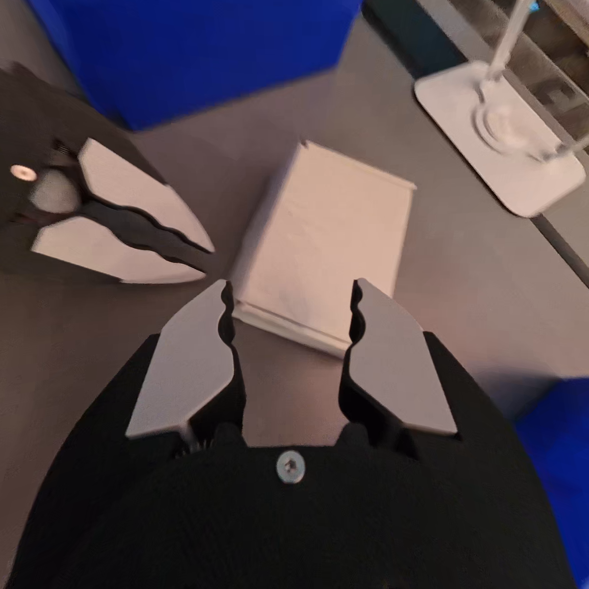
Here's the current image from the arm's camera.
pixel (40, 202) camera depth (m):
0.14
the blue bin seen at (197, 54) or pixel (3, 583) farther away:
blue bin seen at (197, 54)
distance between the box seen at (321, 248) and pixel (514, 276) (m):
0.24
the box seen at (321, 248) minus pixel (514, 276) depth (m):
-0.09
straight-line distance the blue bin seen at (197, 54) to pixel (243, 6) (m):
0.05
